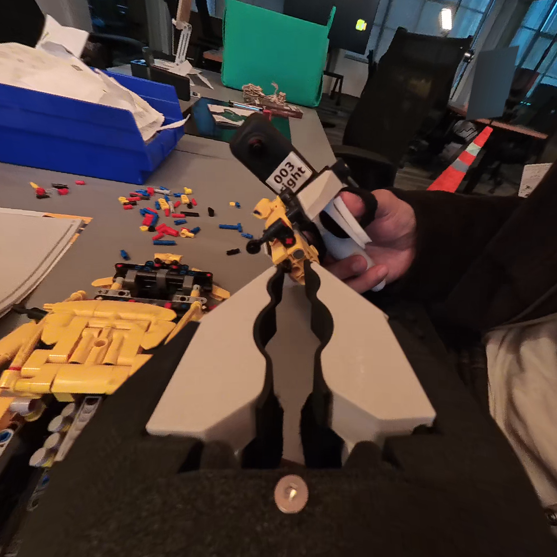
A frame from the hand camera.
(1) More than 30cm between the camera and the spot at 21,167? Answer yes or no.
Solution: yes
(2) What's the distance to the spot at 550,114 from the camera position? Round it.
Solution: About 3.03m from the camera.
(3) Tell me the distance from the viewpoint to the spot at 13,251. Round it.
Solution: About 0.31m.
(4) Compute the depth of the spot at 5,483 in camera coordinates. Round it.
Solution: I'd estimate 0.14m.
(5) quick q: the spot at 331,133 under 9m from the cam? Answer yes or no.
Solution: yes
